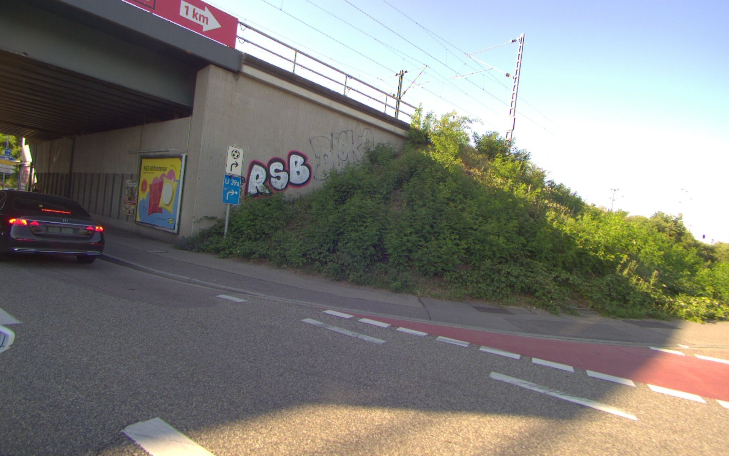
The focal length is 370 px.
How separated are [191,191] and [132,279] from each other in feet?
18.7

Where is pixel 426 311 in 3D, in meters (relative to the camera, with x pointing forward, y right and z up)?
(8.03, 1.28, -1.50)

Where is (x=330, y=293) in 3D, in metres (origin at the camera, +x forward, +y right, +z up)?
(8.66, -0.82, -1.23)

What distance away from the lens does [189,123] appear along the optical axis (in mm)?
13323

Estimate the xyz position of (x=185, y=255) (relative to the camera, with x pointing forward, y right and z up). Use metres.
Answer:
(11.04, -5.31, -0.50)

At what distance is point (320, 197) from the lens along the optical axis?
42.2 feet

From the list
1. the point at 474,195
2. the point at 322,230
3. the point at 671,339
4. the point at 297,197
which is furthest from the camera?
the point at 297,197

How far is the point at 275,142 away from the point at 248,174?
1649 millimetres

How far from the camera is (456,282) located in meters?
9.87

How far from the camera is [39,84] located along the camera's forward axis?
13.3 m

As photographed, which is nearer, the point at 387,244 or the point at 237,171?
the point at 387,244

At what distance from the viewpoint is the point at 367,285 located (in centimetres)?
967

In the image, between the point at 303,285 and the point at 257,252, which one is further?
the point at 257,252

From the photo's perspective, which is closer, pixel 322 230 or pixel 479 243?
pixel 479 243

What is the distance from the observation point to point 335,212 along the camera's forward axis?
11.2m

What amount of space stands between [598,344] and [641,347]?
36.2 inches

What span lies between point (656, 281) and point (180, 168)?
16.7 m

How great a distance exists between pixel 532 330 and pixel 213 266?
7.80 meters

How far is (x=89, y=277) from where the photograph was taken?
295 inches

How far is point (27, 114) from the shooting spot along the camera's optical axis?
1925cm

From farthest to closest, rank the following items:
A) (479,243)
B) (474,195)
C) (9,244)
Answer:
(474,195), (479,243), (9,244)

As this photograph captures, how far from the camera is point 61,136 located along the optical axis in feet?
85.9

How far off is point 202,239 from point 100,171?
10.4 m
